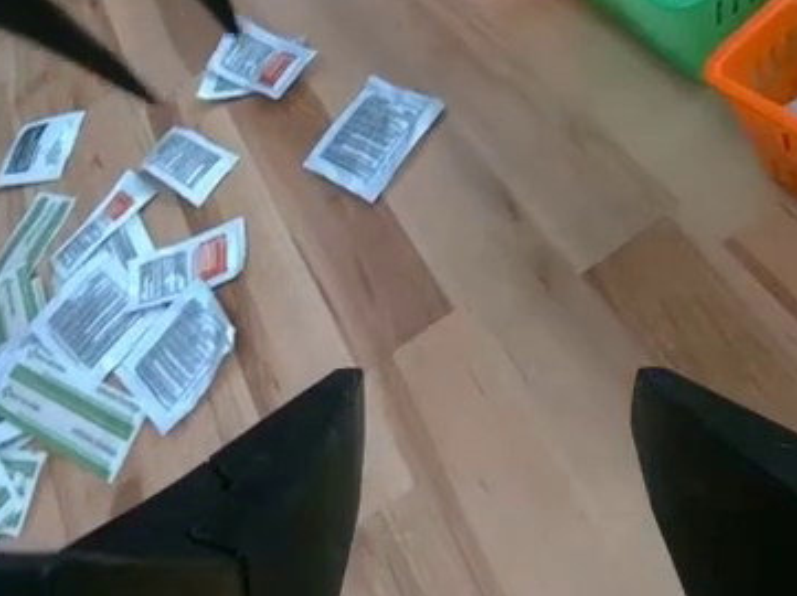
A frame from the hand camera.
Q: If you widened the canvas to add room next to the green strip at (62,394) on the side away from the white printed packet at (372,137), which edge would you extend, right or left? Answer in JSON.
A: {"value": "left"}
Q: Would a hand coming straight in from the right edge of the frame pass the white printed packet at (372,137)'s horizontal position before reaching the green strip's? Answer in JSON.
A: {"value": "yes"}
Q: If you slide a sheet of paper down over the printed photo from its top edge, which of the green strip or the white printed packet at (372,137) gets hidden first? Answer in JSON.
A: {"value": "the white printed packet"}
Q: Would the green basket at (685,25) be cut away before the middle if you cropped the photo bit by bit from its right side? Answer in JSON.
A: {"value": "yes"}
